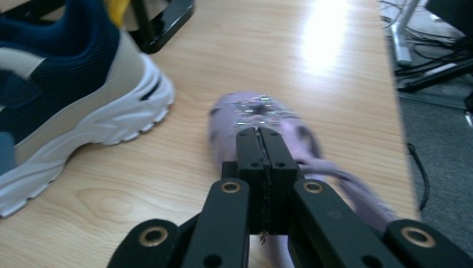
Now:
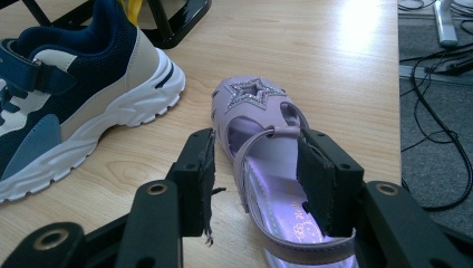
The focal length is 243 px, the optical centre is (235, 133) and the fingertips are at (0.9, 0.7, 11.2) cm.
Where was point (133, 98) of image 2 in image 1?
[113, 112]
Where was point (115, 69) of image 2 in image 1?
[93, 78]
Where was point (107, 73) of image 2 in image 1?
[83, 81]
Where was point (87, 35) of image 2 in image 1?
[57, 33]
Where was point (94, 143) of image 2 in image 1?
[60, 166]
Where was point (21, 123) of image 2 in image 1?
out of view
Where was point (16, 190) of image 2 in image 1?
out of view
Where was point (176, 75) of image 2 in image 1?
[164, 86]
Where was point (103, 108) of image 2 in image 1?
[74, 124]
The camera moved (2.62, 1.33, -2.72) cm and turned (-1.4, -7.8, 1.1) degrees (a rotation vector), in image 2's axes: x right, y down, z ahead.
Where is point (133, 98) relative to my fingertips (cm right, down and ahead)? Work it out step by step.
In image 1: (113, 112)
Lens distortion: small
Corrected for the turn = (113, 112) rotated by (1.4, 7.8, -1.1) degrees = (151, 109)
Disparity in x = 151 - 133 = 18 px
Pixels from centre = 151 - 235 = -84 px
Depth = (focal length × move right - pixels from centre × move ahead) / disparity = (243 × 2.62 - (-84) × (-2.72)) / 18 = (636.66 - 228.48) / 18 = 408.18 / 18 = 22.7 cm
Right of the camera = (x - centre x) × depth / focal length = (133 - 235) × 22.7 / 243 = -9.5 cm
Down from the camera = (y - centre y) × depth / focal length = (98 - 133) × 22.7 / 243 = -3.3 cm
From the fingertips = (right, down, depth) - fingertips = (-9.5, -3.3, 22.7) - (0.9, 0.7, 11.2) = (-10.4, -4.0, 11.5) cm
Between the fingers? no
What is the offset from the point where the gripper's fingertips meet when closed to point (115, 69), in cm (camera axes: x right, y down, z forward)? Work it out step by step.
In image 1: (93, 78)
Lens distortion: small
Corrected for the turn = (93, 78) rotated by (1.4, 7.8, -1.1) degrees = (133, 78)
Disparity in x = 133 - 115 = 18 px
Pixels from centre = 133 - 235 = -102 px
Depth = (focal length × move right - pixels from centre × move ahead) / disparity = (243 × 2.62 - (-102) × (-2.72)) / 18 = (636.66 - 277.44) / 18 = 359.22 / 18 = 20.0 cm
Right of the camera = (x - centre x) × depth / focal length = (115 - 235) × 20.0 / 243 = -9.9 cm
Down from the camera = (y - centre y) × depth / focal length = (69 - 133) × 20.0 / 243 = -5.3 cm
From the fingertips = (right, down, depth) - fingertips = (-9.9, -5.3, 20.0) - (0.9, 0.7, 11.2) = (-10.8, -6.0, 8.8) cm
Between the fingers? no
